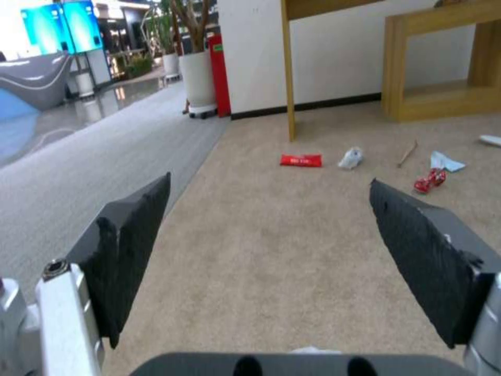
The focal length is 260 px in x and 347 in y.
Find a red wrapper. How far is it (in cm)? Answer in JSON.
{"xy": [301, 161], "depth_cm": 131.4}
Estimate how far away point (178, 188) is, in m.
1.378
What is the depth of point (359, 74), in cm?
200.5
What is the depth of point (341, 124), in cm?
174.4
